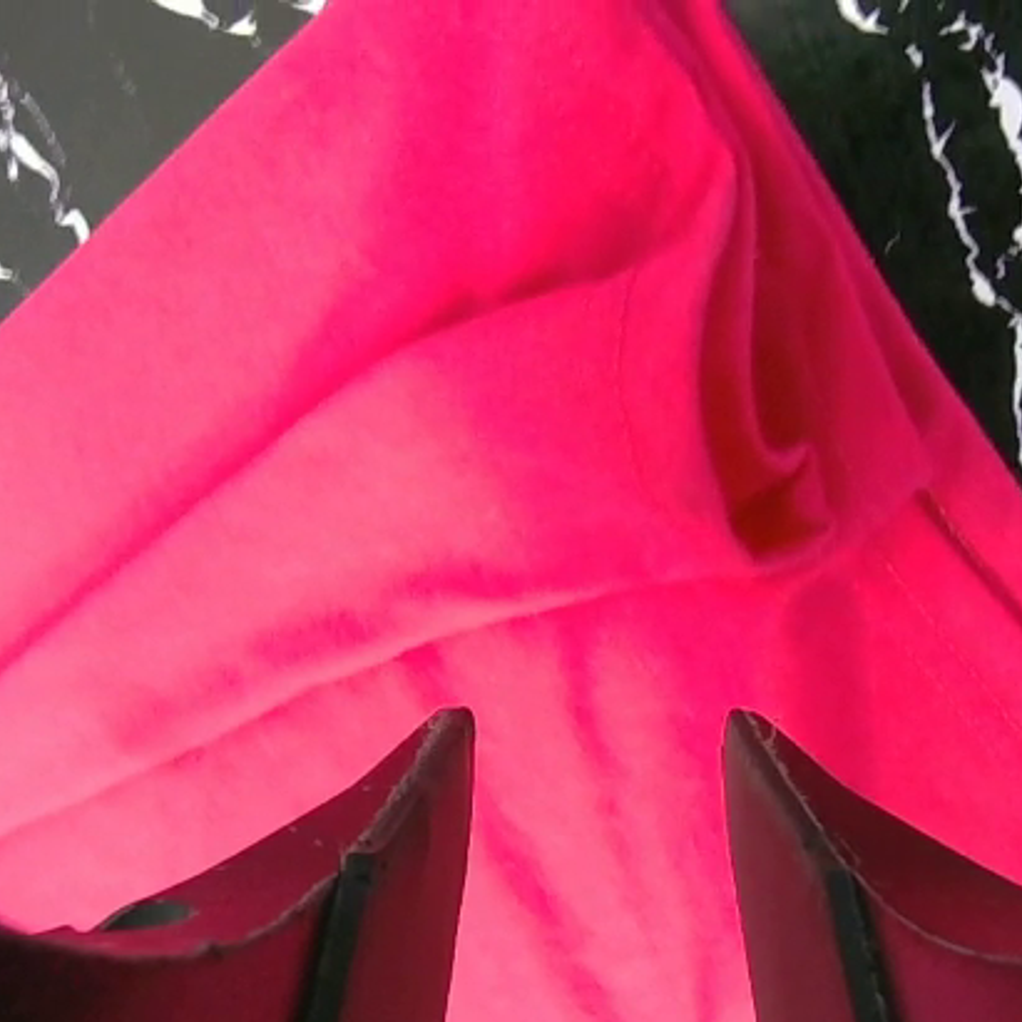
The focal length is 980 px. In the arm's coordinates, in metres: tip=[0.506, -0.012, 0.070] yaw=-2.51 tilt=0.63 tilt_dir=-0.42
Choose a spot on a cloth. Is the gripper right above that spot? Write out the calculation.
Cloth: pixel (493, 384)
Going straight down, the gripper lands at: (691, 619)
Error right in the picture ≈ -0.036 m
Error up in the picture ≈ 0.047 m
Picture right, in the arm's axes = (cos(yaw), sin(yaw)) = (cos(-2.51), sin(-2.51)) = (-0.807, -0.590)
Picture up, in the arm's axes = (-sin(yaw), cos(yaw)) = (0.590, -0.807)
Move = error right * picture right + error up * picture up = -0.036 * (-0.807, -0.590) + 0.047 * (0.590, -0.807) = (0.057, -0.017) m
Target = tip + move = (0.506, -0.012) + (0.057, -0.017) = (0.563, -0.029) m
Length of the move = sqrt(0.057^2 + (-0.017)^2) = 0.059 m
Lined up (within 0.02 m)? 0.059 >= 0.02, so no
